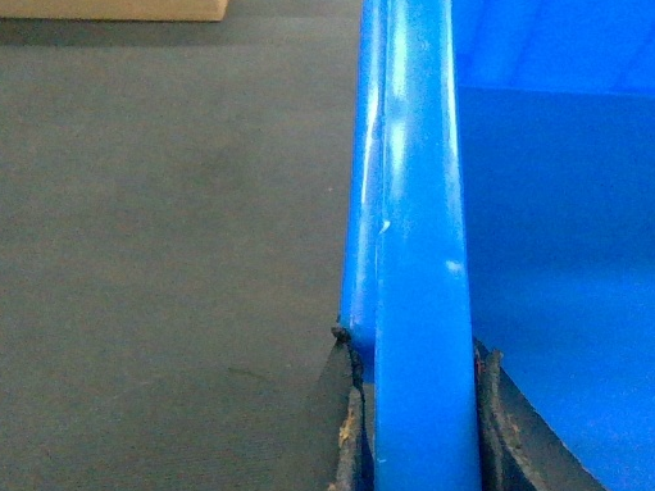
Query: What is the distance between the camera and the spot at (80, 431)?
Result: 367 mm.
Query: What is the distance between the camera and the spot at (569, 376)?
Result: 228 mm.
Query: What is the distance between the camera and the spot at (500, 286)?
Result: 252 mm.
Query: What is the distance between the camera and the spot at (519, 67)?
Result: 267 mm.
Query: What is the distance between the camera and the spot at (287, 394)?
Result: 382 mm.
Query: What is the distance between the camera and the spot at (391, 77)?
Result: 109 mm.
